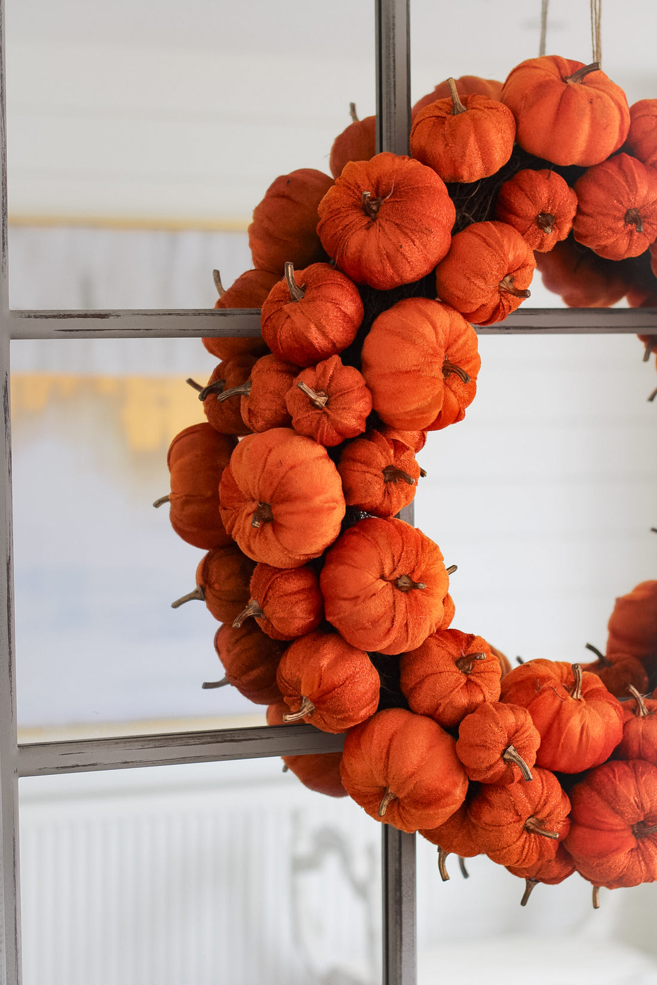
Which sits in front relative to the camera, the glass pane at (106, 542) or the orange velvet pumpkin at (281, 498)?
orange velvet pumpkin

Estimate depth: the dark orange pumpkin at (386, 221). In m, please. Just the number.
0.632

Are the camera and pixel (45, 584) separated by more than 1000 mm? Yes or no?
no

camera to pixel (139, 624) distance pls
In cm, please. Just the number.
71.9

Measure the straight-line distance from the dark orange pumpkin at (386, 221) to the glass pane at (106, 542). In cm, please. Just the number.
29.5

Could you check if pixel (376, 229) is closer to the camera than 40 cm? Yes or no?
no

